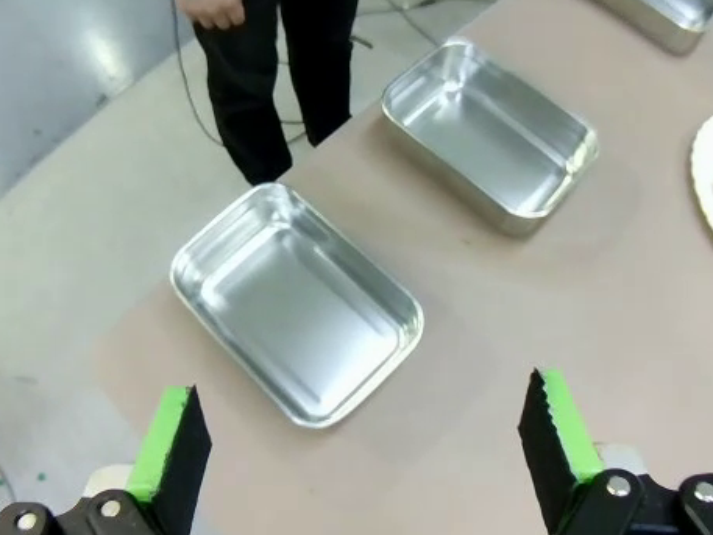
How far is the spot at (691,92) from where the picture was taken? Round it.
roughly 57 centimeters
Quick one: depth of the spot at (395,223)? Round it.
roughly 51 centimeters
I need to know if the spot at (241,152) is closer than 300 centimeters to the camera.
yes
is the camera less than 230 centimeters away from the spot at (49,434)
yes
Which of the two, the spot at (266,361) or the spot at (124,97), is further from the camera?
the spot at (124,97)
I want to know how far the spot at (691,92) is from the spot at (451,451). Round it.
roughly 50 centimeters
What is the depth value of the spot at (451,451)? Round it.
roughly 43 centimeters
